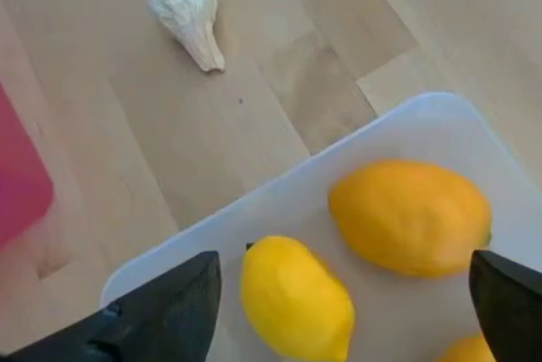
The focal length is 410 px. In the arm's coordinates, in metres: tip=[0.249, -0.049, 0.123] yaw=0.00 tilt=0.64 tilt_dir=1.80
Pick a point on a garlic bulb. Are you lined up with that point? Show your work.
Garlic bulb: at (187, 19)
Where the gripper would land, going straight down: (362, 294)
Offset right in the picture ~ -0.101 m
Offset up in the picture ~ 0.165 m
Picture right, in the arm's axes = (cos(yaw), sin(yaw)) = (cos(0.00), sin(0.00)) = (1.000, 0.000)
Picture up, in the arm's axes = (-sin(yaw), cos(yaw)) = (0.000, 1.000)
Move = offset right * picture right + offset up * picture up = -0.101 * (1.000, 0.000) + 0.165 * (0.000, 1.000) = (-0.101, 0.165) m
Goal = tip + move = (0.249, -0.049) + (-0.101, 0.165) = (0.148, 0.116) m
Distance to move = sqrt((-0.101)**2 + 0.165**2) = 0.193 m
Lined up (within 0.02 m)? 0.193 >= 0.02, so no
